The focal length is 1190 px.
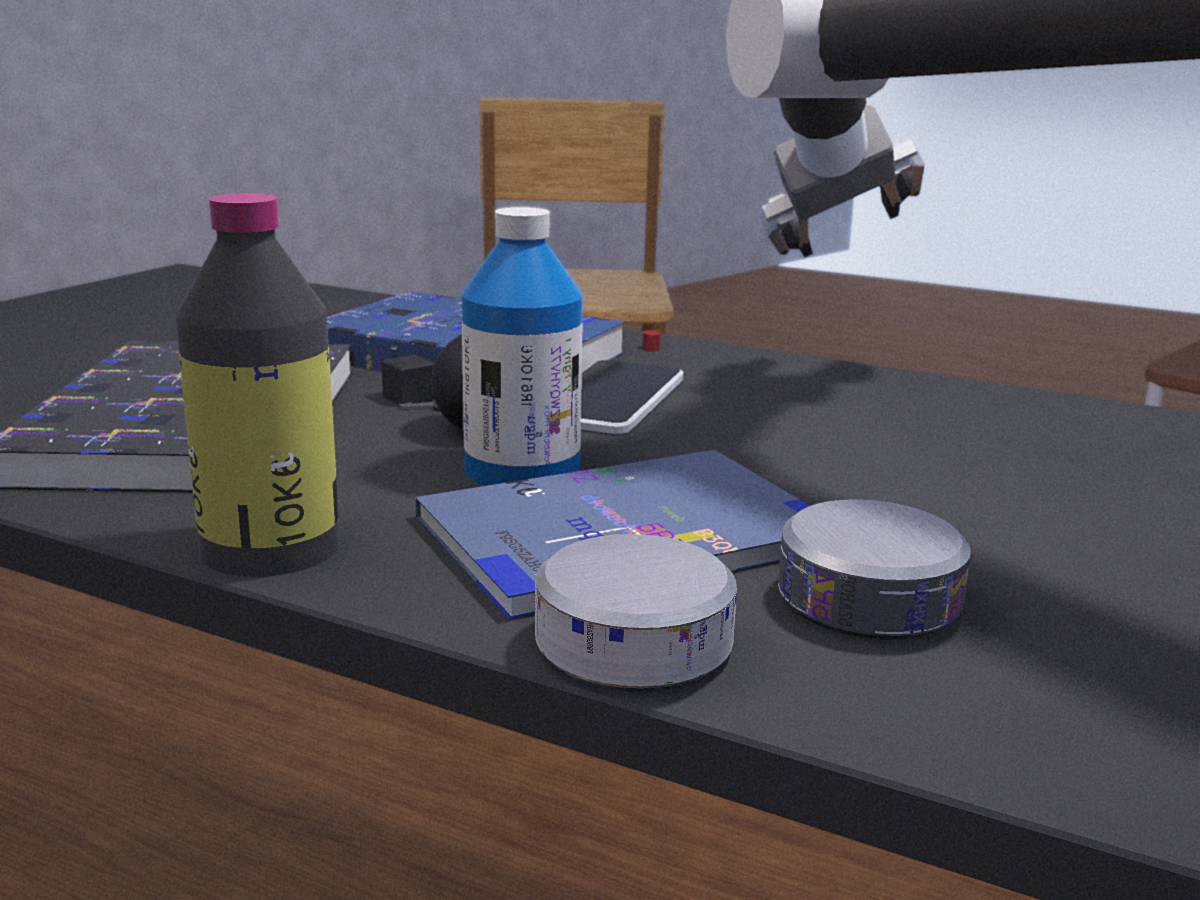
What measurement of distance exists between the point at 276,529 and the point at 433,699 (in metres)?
0.116

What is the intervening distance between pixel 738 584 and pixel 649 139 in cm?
229.5

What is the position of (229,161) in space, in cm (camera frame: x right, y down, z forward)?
(-104.0, -81.0, 334.9)

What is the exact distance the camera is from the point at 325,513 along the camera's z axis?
0.581 meters

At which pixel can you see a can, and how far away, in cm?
(635, 612), 46.8 cm

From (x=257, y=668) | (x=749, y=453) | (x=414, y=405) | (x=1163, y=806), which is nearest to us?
(x=1163, y=806)

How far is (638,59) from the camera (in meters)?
4.411

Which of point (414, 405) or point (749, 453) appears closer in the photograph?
point (749, 453)

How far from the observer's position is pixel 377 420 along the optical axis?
792mm

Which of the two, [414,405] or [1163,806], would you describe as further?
[414,405]

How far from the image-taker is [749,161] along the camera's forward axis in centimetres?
503.9

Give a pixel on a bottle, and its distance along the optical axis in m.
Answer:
(521, 357), 0.653 m

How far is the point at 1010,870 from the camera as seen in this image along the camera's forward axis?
0.413 metres

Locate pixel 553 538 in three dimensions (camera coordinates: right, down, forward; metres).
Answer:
(-0.023, 0.044, 0.589)

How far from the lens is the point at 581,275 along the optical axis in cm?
278.6

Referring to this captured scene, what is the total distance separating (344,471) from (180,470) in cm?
9.2

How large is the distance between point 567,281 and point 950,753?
0.337 metres

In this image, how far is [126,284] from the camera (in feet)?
3.823

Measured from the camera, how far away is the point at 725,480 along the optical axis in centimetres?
66.9
